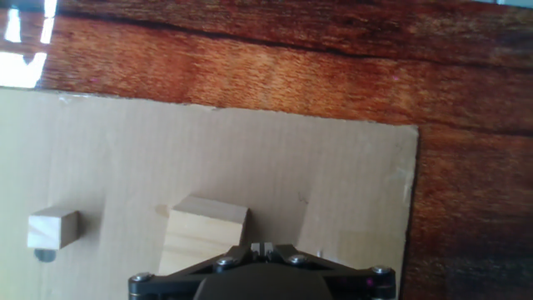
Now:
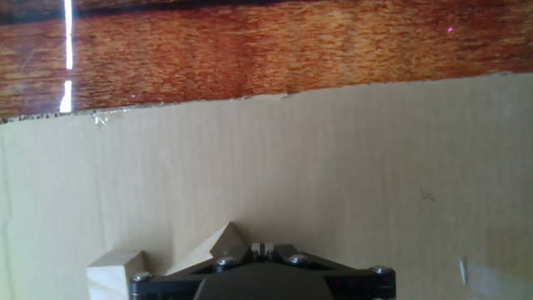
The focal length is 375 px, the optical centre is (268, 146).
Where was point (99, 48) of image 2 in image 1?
[75, 43]
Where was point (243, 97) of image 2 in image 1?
[183, 103]
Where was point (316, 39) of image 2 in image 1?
[246, 71]
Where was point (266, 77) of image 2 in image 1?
[203, 91]
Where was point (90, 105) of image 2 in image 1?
[57, 86]
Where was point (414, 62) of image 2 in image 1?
[311, 102]
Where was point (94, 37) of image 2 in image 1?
[72, 34]
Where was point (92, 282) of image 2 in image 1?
[31, 228]
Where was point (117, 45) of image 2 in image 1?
[90, 44]
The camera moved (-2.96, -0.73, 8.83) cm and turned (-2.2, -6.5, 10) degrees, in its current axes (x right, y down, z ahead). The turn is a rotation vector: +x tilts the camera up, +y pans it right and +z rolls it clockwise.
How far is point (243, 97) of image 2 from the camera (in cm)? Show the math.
Same point in image 1: (183, 103)
Lens distortion: small
Without the rotation = (183, 103) rotated by (2.2, 6.5, -10) degrees = (219, 101)
Shift in x = 219 - 243 = -24 px
Pixels from centre = 219 - 268 = -49 px
Depth = (focal length · move right - pixels from centre · move ahead) / shift = (375 · (-2.96) - (-49) · 8.83) / (-24) = (-1110 - (-432.67)) / (-24) = -677.33 / (-24) = 28.2 cm
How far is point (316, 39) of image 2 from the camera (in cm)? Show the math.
Same point in image 1: (246, 71)
Lens distortion: small
Without the rotation = (246, 71) rotated by (2.2, 6.5, -10) degrees = (274, 57)
Shift in x = 274 - 316 = -42 px
Pixels from centre = 274 - 268 = 6 px
Depth = (focal length · move right - pixels from centre · move ahead) / shift = (375 · (-2.96) - 6 · 8.83) / (-42) = (-1110 - 52.98) / (-42) = -1162.98 / (-42) = 27.7 cm
